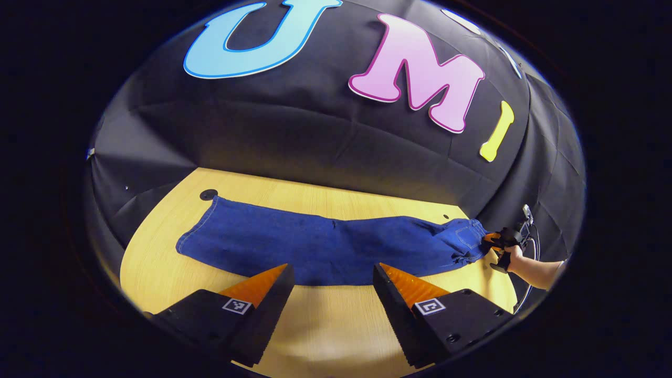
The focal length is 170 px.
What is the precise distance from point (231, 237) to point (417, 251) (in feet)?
1.35

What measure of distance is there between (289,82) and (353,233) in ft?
1.27

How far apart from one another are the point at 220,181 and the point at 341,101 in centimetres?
39.1

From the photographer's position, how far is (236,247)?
253mm

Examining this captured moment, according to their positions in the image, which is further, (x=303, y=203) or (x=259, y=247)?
(x=303, y=203)

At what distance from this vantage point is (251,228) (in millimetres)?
301

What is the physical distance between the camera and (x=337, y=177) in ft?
1.53

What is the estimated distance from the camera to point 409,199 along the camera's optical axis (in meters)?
0.57

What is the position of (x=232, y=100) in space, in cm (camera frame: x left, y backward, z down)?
(22.1, -25.8, -22.3)

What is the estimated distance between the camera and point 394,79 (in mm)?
250

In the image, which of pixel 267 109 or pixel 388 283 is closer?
pixel 388 283

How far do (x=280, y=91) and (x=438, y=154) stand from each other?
439mm

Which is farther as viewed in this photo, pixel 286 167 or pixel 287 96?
pixel 286 167

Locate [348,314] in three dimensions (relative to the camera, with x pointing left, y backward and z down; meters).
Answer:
(-0.022, -0.204, 0.225)

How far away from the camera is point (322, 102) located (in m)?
0.29

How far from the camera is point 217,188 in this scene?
0.37m

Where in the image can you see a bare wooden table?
(325, 325)

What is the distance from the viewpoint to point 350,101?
0.29 meters
